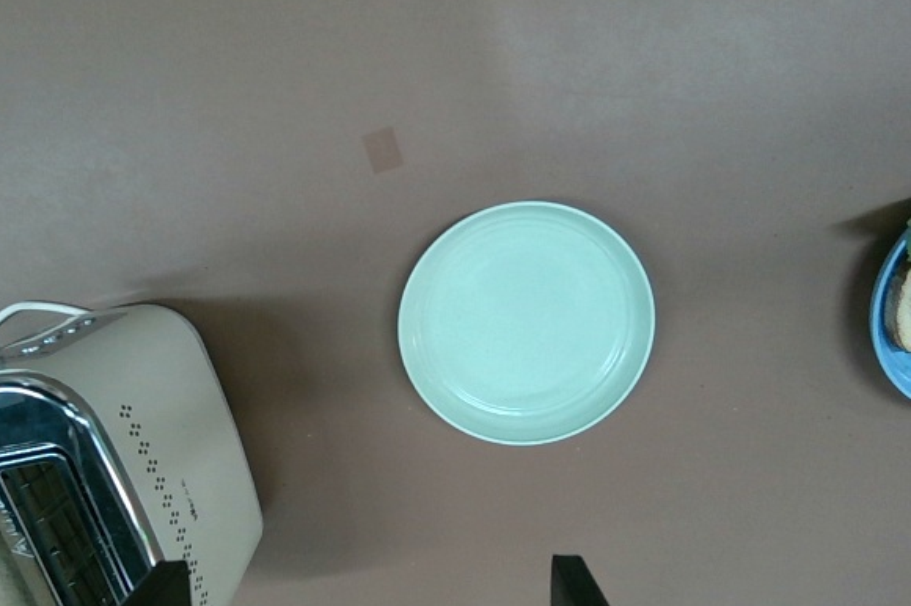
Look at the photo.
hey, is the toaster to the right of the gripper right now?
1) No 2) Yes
1
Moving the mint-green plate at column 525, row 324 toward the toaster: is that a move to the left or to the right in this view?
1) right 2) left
2
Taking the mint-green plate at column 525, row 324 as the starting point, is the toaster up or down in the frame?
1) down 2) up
1
